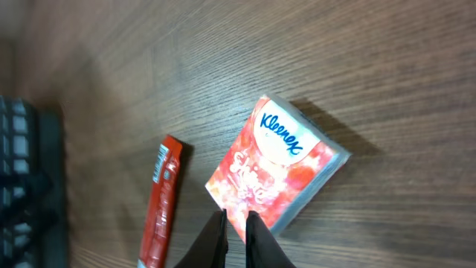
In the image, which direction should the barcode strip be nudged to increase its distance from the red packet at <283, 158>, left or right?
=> Left.
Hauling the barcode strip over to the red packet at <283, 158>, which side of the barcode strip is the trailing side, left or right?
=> Left.
